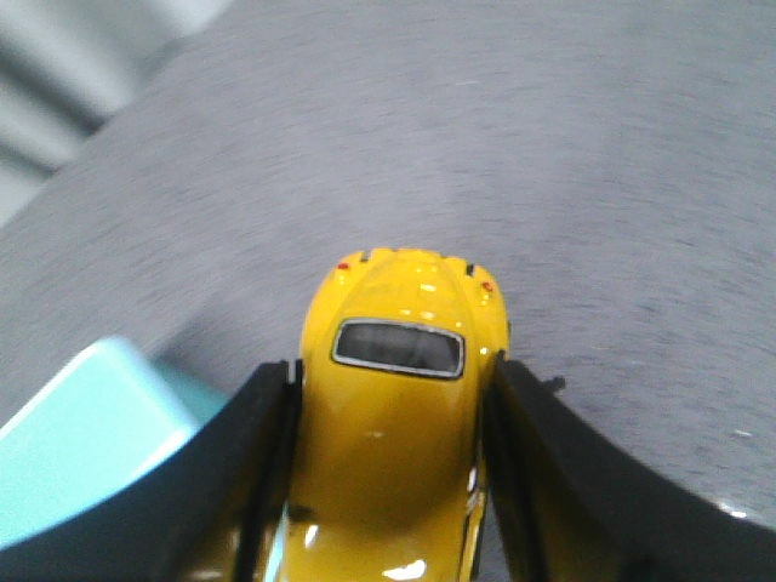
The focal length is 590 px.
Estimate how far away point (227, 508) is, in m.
0.08
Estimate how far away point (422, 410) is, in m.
0.11
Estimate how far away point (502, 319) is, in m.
0.13
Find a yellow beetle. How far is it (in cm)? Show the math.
Position in the image: (400, 401)
Edges: (301, 410), (479, 429)
Apparent size = sqrt((479 - 301)^2 + (429 - 410)^2) = 179 px
True size: about 3.4 cm
Distance from the camera = focal length * true size / apparent size = 590 * 3.4 / 179 = 11.2 cm
